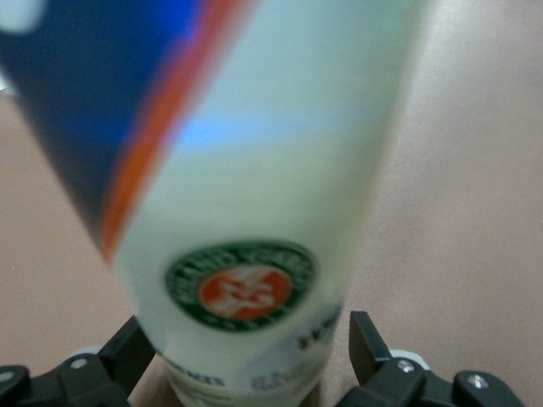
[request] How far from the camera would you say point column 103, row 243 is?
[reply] around 6 cm
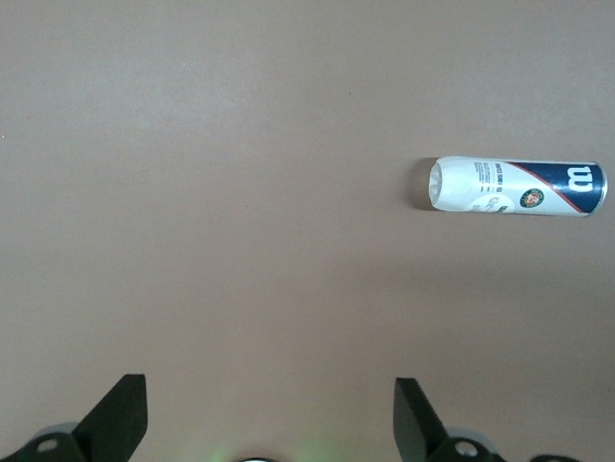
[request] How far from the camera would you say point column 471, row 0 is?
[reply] around 57 cm
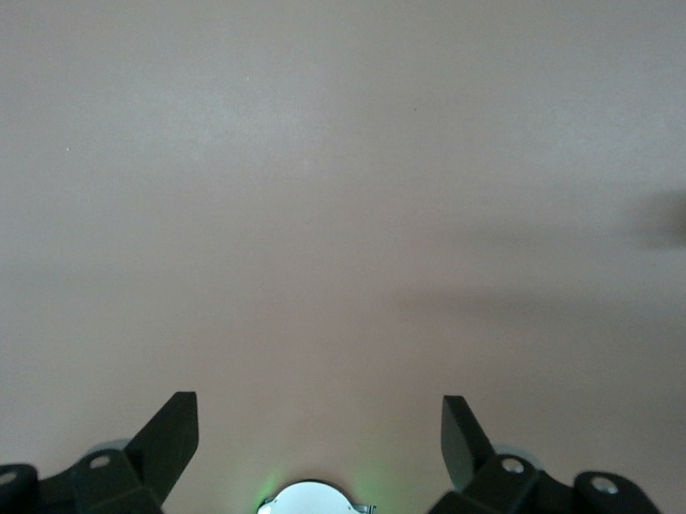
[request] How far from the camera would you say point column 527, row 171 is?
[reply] around 58 cm
